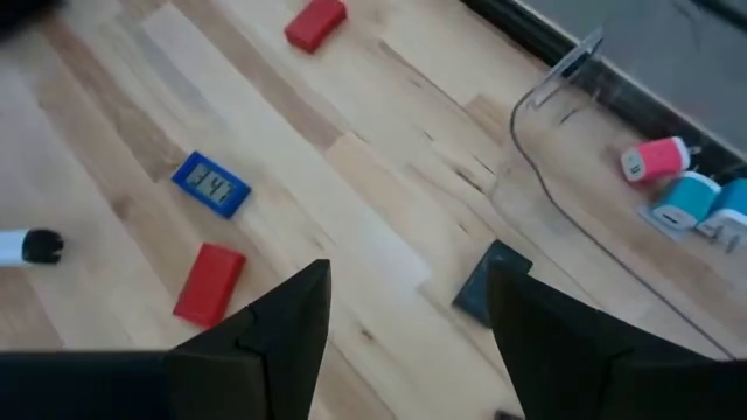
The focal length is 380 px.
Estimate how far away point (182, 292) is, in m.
0.30
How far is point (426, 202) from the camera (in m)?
0.33
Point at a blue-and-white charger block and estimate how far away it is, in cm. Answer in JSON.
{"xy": [681, 210], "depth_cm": 28.9}
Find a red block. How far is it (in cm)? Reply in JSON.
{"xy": [218, 263], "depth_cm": 30.7}
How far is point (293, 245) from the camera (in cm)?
32.7
